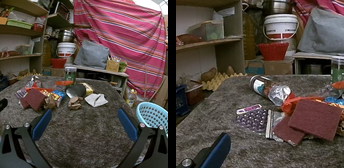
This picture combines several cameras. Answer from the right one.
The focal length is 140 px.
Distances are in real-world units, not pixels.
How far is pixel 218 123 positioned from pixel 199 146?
0.274 feet

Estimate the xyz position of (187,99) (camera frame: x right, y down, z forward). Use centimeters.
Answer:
(-37.5, 6.9, 63.8)

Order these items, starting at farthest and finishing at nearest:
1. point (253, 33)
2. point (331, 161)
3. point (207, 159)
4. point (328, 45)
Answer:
point (253, 33)
point (328, 45)
point (331, 161)
point (207, 159)

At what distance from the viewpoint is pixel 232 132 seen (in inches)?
10.75

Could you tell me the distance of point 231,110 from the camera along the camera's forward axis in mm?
379

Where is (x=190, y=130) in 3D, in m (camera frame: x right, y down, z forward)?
(-0.173, 0.105, 0.292)

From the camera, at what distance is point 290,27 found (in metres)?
1.09

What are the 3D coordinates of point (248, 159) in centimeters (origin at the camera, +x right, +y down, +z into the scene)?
(-2.5, 12.3, 20.6)

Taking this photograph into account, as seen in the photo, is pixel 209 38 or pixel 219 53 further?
pixel 219 53

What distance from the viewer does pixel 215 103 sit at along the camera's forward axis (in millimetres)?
427

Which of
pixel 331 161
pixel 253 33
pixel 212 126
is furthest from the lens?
pixel 253 33

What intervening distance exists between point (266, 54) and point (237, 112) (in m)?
0.71

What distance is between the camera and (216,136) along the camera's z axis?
0.27 m

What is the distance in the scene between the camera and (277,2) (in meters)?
1.04

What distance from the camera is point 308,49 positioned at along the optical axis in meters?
1.09

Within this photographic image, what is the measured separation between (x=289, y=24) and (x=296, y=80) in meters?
0.72

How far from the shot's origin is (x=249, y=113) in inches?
13.22

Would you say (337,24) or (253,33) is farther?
(253,33)

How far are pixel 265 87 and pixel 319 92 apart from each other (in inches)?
6.25

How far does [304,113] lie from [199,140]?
0.22 m

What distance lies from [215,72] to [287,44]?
1.859 feet

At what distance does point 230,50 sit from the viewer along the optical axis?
100.3cm

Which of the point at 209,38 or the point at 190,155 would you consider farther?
the point at 209,38
